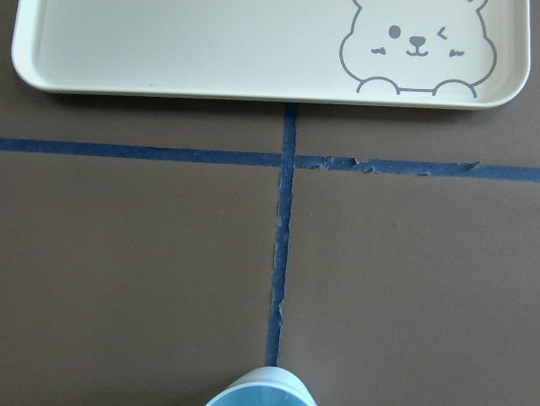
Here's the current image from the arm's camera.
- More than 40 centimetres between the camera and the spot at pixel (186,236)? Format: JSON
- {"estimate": false}
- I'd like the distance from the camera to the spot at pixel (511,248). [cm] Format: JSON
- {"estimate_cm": 30.4}
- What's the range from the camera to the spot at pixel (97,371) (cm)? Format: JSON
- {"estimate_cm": 31.3}
